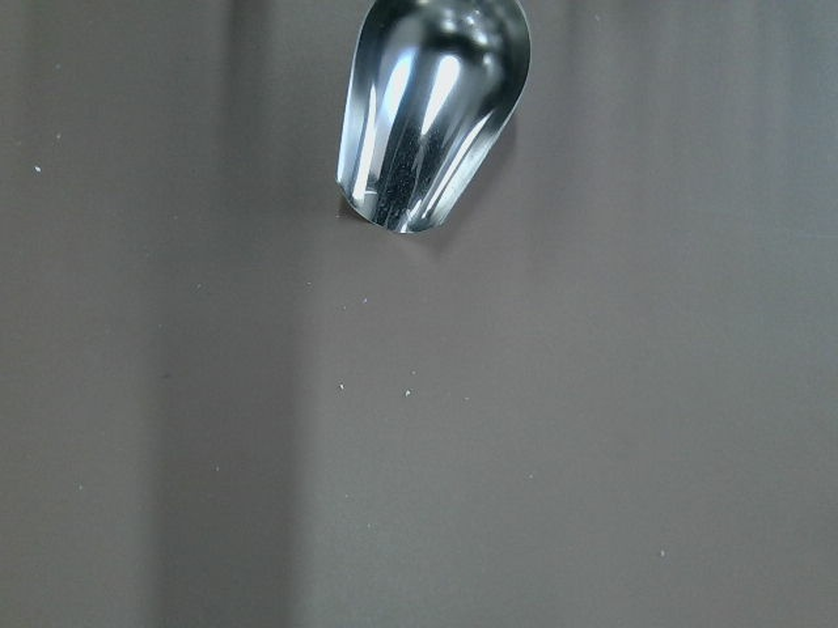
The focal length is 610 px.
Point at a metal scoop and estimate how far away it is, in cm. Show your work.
Location: (440, 66)
Endpoints: (347, 96), (504, 124)
Apparent size = √((504 − 347)² + (124 − 96)²) = 159 px
Actual size ≈ 9.0 cm
Depth = focal length × actual size ÷ apparent size = 610 × 9.0 ÷ 159 = 34.5 cm
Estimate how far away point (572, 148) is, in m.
0.376
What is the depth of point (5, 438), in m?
0.365
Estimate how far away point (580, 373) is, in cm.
37.8
